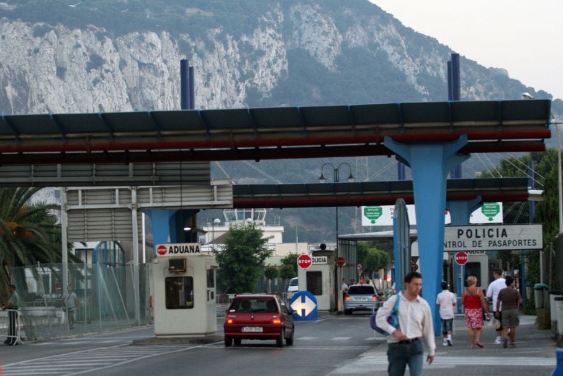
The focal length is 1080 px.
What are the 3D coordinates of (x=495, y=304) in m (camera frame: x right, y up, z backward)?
(5.52, -3.02, -28.00)

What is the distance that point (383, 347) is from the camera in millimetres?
27898

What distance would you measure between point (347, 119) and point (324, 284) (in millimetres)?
27199

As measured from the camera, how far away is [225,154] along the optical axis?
113 ft

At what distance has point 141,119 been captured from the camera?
31260mm

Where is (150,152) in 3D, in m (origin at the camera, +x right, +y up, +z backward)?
(-4.13, 1.12, -34.10)

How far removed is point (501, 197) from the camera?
171 ft

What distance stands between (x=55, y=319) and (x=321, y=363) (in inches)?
657

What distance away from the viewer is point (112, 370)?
21485 mm

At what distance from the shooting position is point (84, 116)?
31.1 metres

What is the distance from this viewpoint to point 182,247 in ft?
102

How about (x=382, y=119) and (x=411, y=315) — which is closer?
(x=411, y=315)

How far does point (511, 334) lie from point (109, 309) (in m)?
21.3

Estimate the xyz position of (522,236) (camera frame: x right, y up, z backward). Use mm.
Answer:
(6813, -1370, -30667)

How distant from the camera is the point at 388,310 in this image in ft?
39.7

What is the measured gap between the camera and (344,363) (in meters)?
22.8

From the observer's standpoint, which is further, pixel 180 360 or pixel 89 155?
pixel 89 155

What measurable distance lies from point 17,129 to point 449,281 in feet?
91.3

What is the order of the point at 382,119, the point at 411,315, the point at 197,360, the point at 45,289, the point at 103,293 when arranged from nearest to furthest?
1. the point at 411,315
2. the point at 197,360
3. the point at 382,119
4. the point at 45,289
5. the point at 103,293

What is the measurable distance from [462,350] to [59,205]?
2784 cm

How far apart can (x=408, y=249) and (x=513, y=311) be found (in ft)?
9.54

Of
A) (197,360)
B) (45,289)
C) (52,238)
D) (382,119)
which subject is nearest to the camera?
(197,360)

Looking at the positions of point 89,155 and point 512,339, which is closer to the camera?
point 512,339
